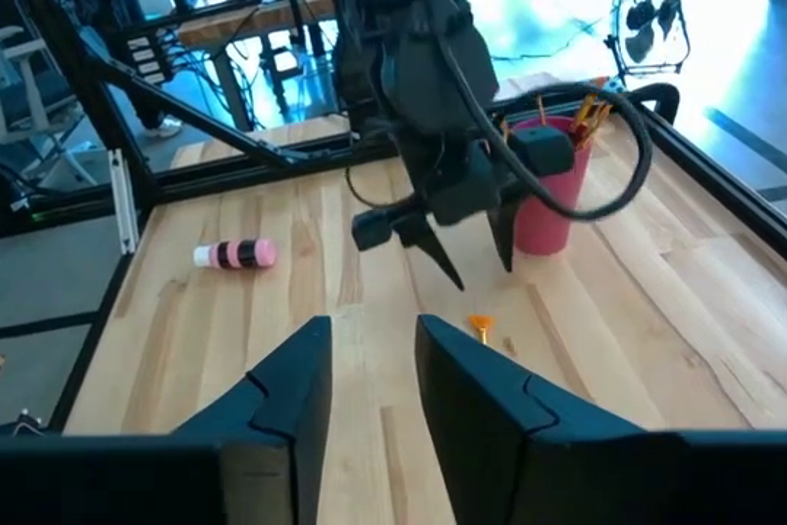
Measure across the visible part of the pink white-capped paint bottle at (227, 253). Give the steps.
Actual size: about 10.6 cm
Opposite edges: (194, 253), (276, 253)
Size in the image = 276 - 194 = 82 px
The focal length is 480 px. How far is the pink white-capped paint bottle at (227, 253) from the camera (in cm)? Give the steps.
Distance from the camera = focal length * actual size / size in the image = 480 * 10.6 / 82 = 62.0 cm
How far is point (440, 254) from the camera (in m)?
0.408
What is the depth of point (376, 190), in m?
0.671
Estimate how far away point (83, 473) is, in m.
0.034
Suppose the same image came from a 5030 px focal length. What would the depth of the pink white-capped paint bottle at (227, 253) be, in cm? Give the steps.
Distance from the camera = focal length * actual size / size in the image = 5030 * 10.6 / 82 = 650.2 cm
